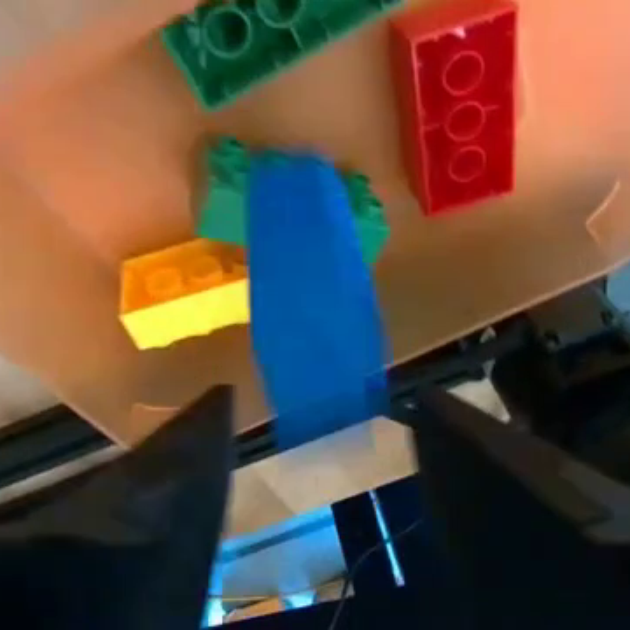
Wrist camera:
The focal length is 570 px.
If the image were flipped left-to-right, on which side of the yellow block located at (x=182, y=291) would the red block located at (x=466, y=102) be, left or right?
left
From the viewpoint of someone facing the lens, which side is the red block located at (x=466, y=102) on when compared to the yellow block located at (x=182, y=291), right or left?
left
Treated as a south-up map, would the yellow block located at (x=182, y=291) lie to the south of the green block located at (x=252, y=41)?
no
